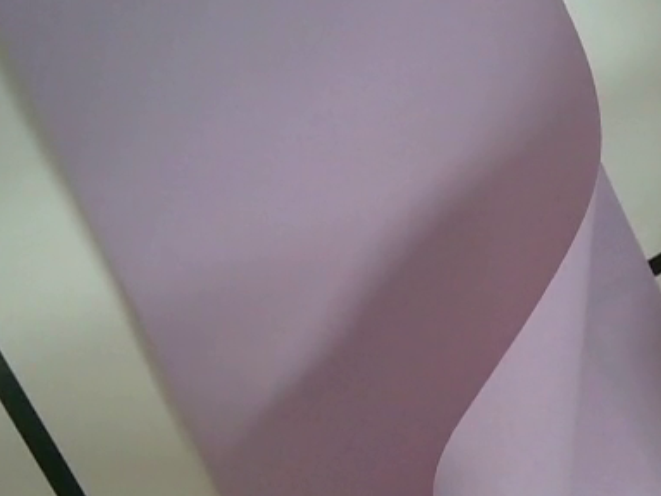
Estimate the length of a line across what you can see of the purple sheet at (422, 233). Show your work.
Physical size ≈ 9.8 cm
Edge pixels: (153, 354), (597, 155)
Size in the image = √((597 - 153)² + (354 - 155)²) = 487 px
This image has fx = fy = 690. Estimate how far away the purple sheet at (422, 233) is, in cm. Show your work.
Distance from the camera = focal length × physical size / size in the image = 690 × 9.8 / 487 = 13.9 cm
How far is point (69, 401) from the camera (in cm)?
11.8
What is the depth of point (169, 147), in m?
0.125
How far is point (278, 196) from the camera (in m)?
0.130
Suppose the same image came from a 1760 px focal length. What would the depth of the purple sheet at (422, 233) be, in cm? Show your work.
Distance from the camera = focal length × physical size / size in the image = 1760 × 9.8 / 487 = 35.4 cm
